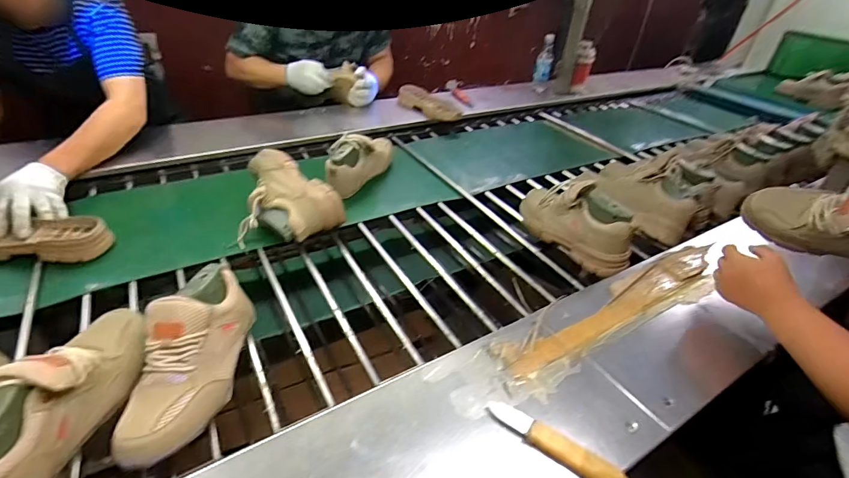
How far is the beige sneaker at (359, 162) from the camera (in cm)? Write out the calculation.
Opposite edges: (324, 165), (390, 165)
Actual size across the view ≈ 16.0 cm
Size in the image = 390 − 324 = 66 px
Focal length ≈ 420 px
Distance from the camera = focal length × actual size ÷ size in the image = 420 × 16.0 ÷ 66 = 101.8 cm
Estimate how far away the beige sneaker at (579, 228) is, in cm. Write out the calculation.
Opposite edges: (551, 187), (613, 275)
Actual size across the view ≈ 21.7 cm
Size in the image = √((613 − 551)² + (275 − 187)²) = 108 px
Distance from the camera = focal length × actual size ÷ size in the image = 420 × 21.7 ÷ 108 = 84.4 cm
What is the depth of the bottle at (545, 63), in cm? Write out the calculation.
Opposite edges: (550, 33), (538, 92)
Actual size across the view ≈ 23.7 cm
Size in the image = √((550 − 538)² + (92 − 33)²) = 60 px
Distance from the camera = focal length × actual size ÷ size in the image = 420 × 23.7 ÷ 60 = 165.9 cm
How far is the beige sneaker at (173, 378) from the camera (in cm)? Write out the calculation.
Opposite edges: (210, 263), (160, 461)
Actual size across the view ≈ 25.9 cm
Size in the image = √((210 − 160)² + (461 − 263)²) = 204 px
Distance from the camera = focal length × actual size ÷ size in the image = 420 × 25.9 ÷ 204 = 53.3 cm
